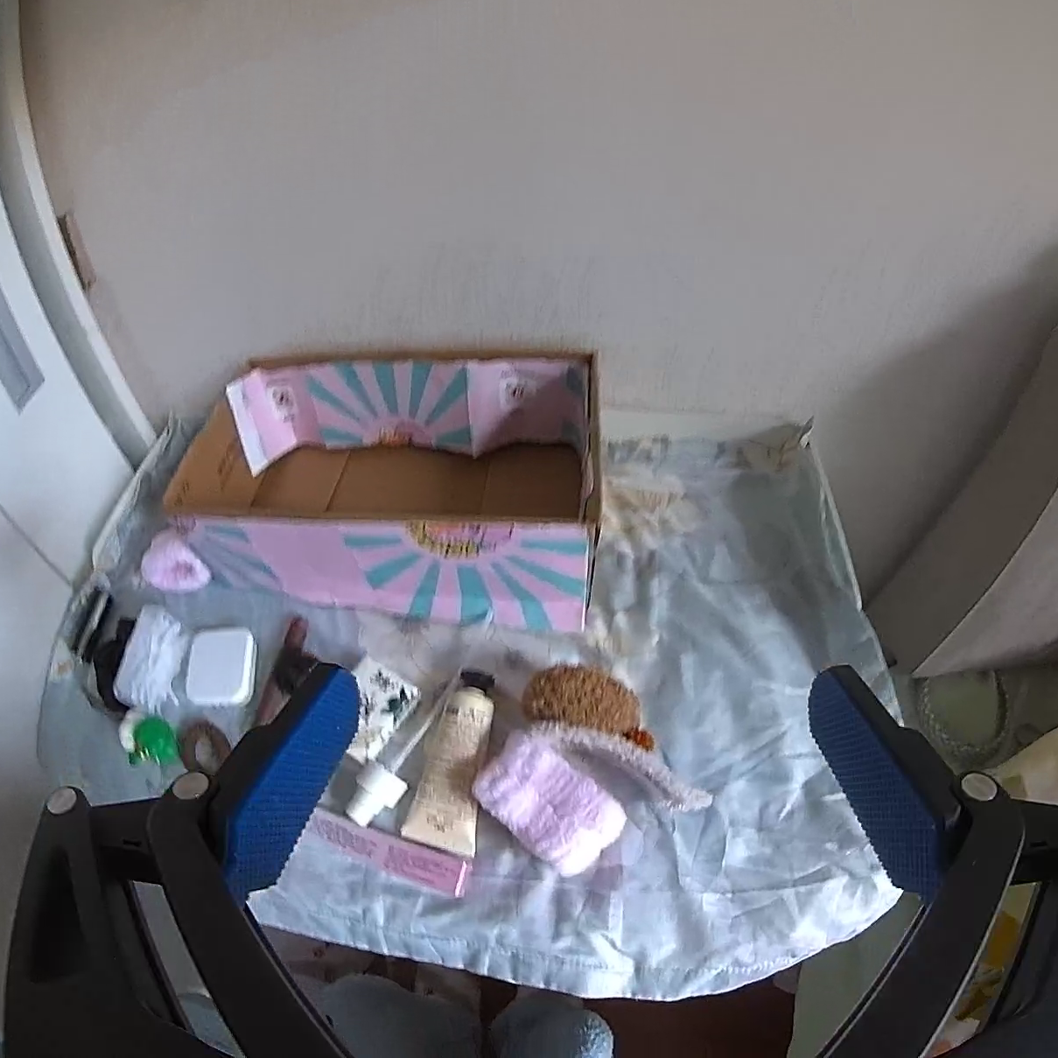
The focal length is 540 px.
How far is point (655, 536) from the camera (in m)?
0.393
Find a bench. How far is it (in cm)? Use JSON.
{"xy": [723, 586], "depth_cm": 35.9}
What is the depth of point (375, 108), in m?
0.251
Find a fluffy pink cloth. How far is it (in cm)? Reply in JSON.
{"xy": [552, 801], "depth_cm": 24.5}
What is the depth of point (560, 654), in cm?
33.3
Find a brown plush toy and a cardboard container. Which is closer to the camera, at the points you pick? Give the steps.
Brown plush toy: at (583, 696), depth ~ 26.8 cm
Cardboard container: at (443, 556), depth ~ 29.8 cm
Compare the depths: 26.8 < 29.8
Answer: brown plush toy
